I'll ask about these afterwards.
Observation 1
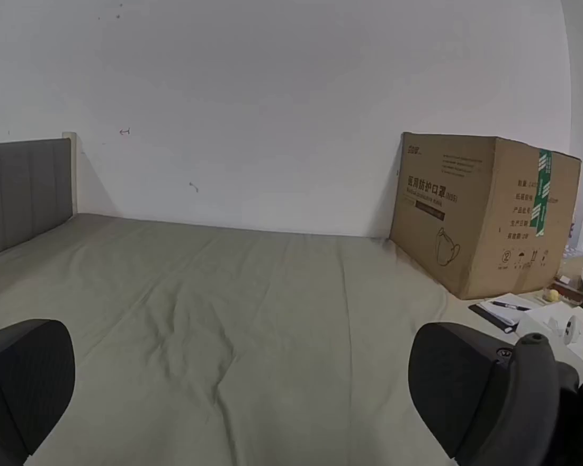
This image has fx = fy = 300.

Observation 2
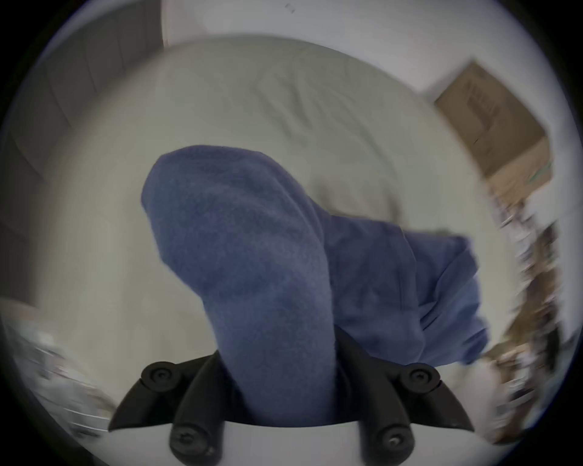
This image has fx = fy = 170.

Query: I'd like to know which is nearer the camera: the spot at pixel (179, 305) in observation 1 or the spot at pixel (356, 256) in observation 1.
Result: The spot at pixel (179, 305) in observation 1
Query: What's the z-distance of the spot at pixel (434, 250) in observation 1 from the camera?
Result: 1.048 meters
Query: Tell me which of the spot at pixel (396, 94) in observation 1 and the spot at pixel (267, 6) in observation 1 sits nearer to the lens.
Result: The spot at pixel (267, 6) in observation 1
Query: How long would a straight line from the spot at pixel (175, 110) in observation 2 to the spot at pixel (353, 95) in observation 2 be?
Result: 0.396 meters
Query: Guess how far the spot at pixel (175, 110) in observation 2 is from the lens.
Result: 0.229 meters
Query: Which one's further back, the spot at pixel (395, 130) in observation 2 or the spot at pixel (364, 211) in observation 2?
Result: The spot at pixel (395, 130) in observation 2
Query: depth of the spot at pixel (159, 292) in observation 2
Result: 0.157 meters
